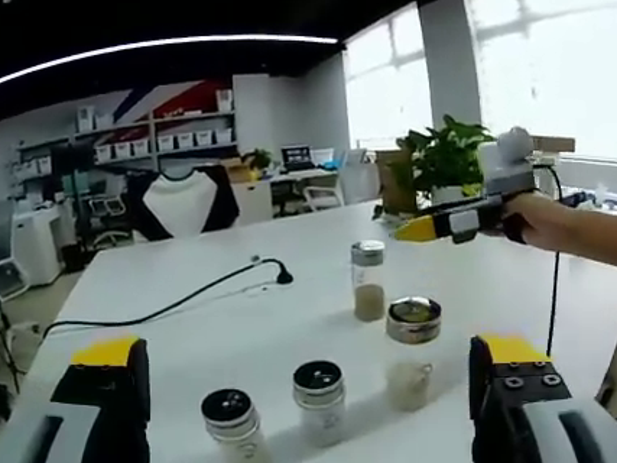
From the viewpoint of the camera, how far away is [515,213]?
28.8cm

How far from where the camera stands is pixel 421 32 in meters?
2.553

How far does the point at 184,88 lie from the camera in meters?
4.604

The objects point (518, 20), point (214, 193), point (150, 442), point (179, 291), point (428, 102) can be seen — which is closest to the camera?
point (150, 442)

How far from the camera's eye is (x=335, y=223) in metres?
1.126

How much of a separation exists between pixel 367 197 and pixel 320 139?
11.572ft

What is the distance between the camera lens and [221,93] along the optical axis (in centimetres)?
469.6

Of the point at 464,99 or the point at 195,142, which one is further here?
the point at 195,142

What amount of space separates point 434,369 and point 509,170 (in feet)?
0.854

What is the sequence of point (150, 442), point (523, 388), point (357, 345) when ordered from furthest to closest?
point (357, 345) > point (150, 442) > point (523, 388)

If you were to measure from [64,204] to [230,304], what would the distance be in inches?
153.06

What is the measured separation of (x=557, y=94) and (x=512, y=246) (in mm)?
1902

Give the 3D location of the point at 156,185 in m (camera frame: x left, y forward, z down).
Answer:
(0.634, 1.144, -0.181)

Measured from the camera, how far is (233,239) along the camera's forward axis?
102.3 cm

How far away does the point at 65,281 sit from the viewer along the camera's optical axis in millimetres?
2440

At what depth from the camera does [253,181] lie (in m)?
2.988

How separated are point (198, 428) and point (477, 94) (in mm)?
2892

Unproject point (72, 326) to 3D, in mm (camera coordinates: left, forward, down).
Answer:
(470, 451, 201)

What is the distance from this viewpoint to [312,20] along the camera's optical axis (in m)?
3.462

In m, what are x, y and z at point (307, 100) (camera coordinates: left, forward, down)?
(0.030, 5.324, -2.446)

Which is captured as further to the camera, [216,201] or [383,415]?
[216,201]

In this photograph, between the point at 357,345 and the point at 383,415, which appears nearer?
the point at 383,415

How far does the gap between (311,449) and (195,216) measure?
1084 millimetres
